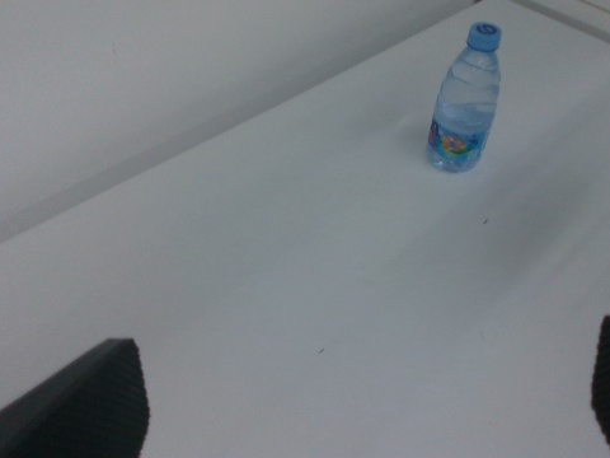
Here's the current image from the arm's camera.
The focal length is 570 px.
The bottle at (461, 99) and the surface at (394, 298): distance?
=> about 8.5 inches
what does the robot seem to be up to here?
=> probably reaching for the bottle
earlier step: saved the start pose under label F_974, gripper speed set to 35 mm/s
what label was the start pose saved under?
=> F_974
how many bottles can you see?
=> there's just one bottle.
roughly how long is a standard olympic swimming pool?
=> 50 metres
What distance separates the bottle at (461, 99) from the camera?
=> about 22.9 inches
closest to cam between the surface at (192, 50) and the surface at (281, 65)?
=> the surface at (192, 50)
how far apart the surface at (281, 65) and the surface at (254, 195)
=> about 9.5 inches
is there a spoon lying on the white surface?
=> no, there isn't
